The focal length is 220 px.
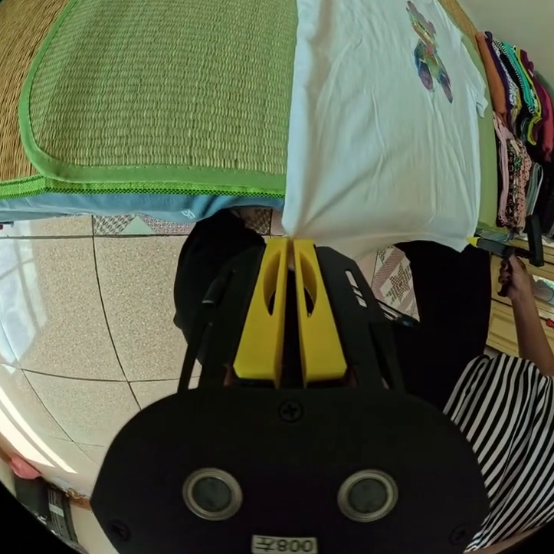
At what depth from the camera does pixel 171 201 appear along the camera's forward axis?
0.205 meters

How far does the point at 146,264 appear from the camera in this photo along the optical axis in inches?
29.93

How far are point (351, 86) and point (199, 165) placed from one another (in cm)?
23.2

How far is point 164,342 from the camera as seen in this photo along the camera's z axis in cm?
90.3

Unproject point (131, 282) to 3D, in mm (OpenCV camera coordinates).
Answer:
(-579, 37, 758)

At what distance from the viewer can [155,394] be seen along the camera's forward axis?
0.981 m

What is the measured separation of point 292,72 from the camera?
0.176 meters

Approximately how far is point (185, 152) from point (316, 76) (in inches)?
7.20

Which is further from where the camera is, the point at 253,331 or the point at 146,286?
the point at 146,286

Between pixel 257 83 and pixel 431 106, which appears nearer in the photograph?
pixel 257 83

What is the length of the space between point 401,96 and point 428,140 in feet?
0.369

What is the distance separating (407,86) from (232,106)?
34.3 cm

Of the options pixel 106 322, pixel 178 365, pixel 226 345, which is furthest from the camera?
pixel 178 365

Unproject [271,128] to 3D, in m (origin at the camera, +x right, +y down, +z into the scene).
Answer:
(-0.007, -0.152, 0.190)

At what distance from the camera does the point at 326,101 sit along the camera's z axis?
0.202 meters

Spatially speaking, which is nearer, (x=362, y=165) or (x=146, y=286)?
(x=362, y=165)

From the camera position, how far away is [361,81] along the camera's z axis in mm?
211

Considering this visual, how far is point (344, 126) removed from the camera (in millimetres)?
225

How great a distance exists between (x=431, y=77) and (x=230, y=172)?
518 millimetres

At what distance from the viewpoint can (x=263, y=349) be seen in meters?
0.072

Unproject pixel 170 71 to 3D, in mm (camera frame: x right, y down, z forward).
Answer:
(-108, -191, 131)

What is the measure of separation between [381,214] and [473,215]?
481 millimetres

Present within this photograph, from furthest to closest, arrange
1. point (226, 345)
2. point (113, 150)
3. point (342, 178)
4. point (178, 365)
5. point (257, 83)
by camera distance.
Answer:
1. point (178, 365)
2. point (342, 178)
3. point (257, 83)
4. point (113, 150)
5. point (226, 345)
